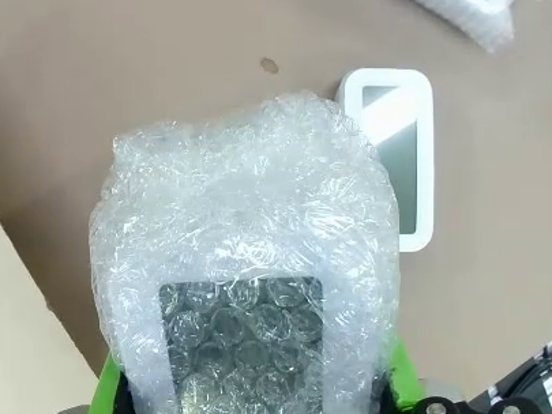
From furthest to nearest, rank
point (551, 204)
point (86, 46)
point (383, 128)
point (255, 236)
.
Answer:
1. point (551, 204)
2. point (86, 46)
3. point (383, 128)
4. point (255, 236)

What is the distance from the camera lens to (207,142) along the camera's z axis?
11.7 centimetres

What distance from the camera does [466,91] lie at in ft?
1.31

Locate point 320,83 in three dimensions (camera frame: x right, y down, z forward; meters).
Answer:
(0.038, -0.101, 0.396)

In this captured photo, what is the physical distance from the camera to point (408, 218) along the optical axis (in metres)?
0.36

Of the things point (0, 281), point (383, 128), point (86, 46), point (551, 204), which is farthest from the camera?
point (551, 204)

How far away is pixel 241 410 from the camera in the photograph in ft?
0.39

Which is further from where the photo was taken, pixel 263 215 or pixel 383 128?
pixel 383 128

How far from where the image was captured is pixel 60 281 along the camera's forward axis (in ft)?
1.32

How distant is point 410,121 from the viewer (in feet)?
1.17

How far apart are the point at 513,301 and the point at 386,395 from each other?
359 mm

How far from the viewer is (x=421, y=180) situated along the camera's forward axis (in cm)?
36.0

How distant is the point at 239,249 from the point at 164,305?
22mm

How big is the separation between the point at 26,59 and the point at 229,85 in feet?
0.61

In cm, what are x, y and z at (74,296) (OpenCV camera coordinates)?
(-17.7, 7.9, 40.5)

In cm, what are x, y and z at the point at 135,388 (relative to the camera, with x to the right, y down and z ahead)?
(-3.5, 4.7, 11.6)

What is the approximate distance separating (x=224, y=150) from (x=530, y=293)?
40.7 centimetres

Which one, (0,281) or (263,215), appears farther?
(0,281)

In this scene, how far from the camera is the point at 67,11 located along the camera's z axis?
1.253 feet

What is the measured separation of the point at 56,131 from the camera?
1.285 feet

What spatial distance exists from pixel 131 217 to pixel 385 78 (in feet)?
0.94

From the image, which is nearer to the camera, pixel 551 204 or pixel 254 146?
pixel 254 146
